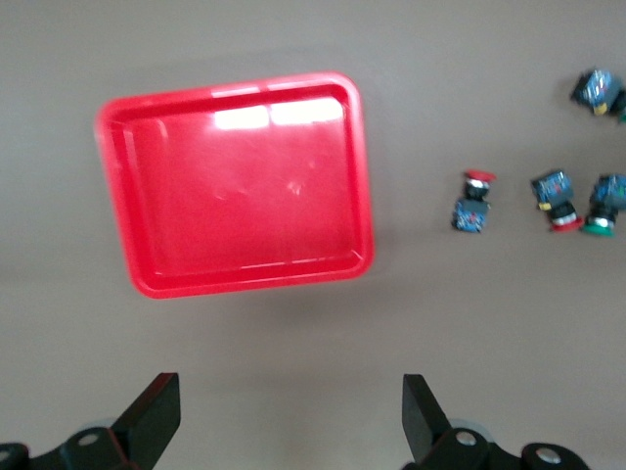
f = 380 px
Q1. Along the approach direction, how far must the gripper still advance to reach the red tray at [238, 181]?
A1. 0.360 metres

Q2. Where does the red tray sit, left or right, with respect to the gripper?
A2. left

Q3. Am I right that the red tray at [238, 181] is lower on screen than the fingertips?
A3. no

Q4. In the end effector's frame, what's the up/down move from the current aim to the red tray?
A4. up by 0.109 metres

